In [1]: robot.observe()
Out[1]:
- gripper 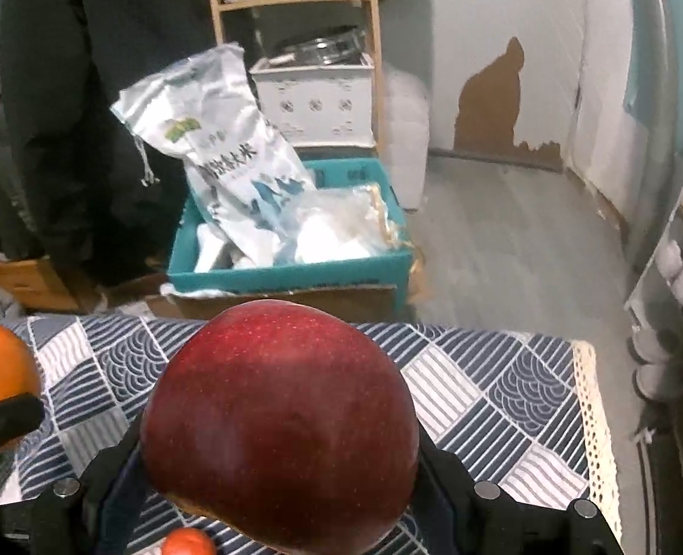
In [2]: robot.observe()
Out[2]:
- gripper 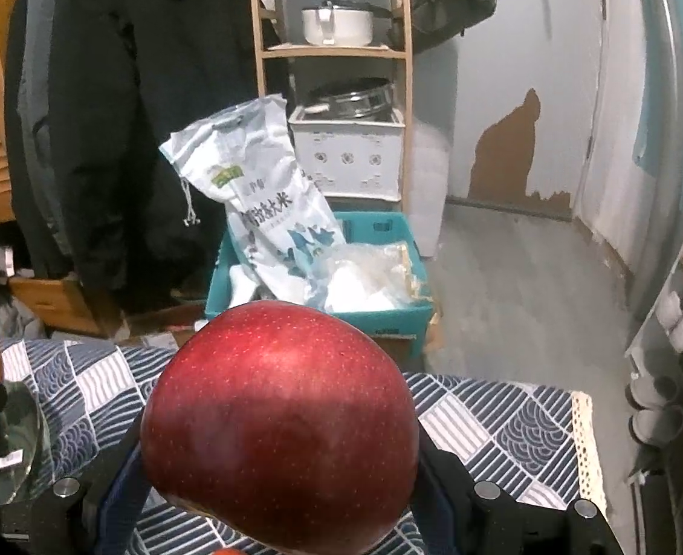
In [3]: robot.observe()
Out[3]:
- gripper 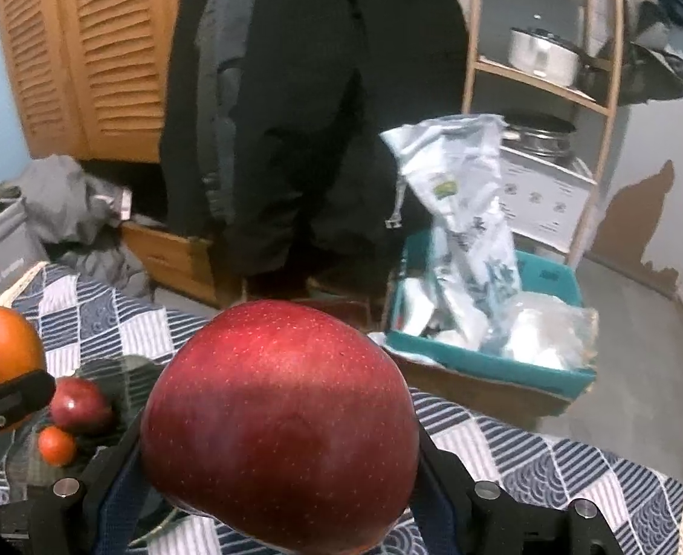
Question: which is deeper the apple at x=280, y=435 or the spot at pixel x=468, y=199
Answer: The spot at pixel x=468, y=199.

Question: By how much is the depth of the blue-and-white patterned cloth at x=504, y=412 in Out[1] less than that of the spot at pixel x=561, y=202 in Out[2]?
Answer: 1.234m.

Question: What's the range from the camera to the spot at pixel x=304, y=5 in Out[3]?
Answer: Around 0.427m.

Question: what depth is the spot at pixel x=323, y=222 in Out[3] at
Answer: Around 0.673m.

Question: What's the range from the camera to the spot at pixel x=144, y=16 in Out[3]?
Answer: Around 0.520m.

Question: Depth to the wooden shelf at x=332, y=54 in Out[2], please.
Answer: Around 0.626m.

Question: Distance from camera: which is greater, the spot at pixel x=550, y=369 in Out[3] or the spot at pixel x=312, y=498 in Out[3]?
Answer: The spot at pixel x=550, y=369 in Out[3].

